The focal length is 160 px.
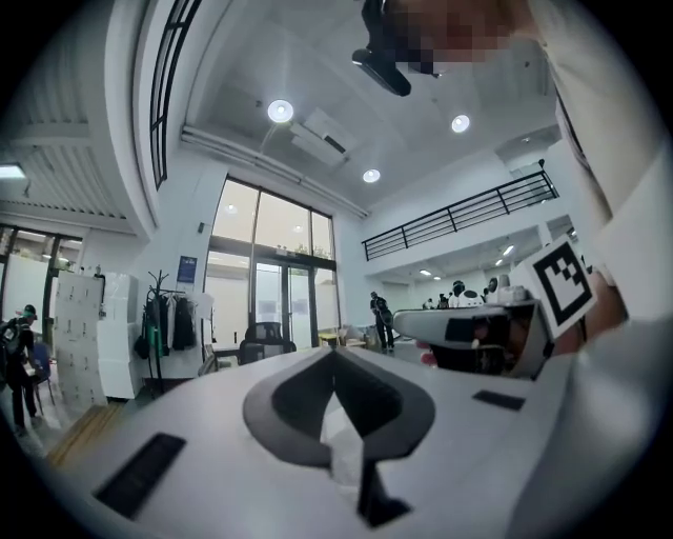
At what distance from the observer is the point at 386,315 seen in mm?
3750

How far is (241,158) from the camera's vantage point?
280.4 centimetres

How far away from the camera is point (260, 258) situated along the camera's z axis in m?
3.313

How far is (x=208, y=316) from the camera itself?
2062 millimetres

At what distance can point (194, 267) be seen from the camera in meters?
2.134

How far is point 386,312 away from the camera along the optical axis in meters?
3.863

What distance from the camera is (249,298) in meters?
2.950
